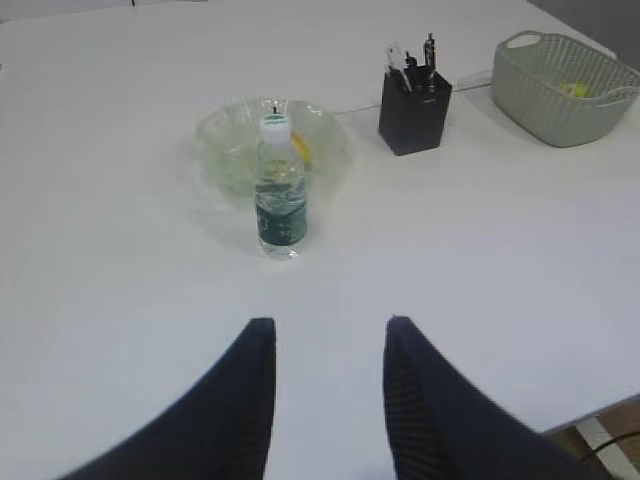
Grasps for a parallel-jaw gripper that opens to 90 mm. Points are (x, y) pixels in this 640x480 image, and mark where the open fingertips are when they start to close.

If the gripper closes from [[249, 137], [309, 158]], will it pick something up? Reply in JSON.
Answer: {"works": true}

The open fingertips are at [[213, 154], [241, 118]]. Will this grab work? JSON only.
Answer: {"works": false, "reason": "misses"}

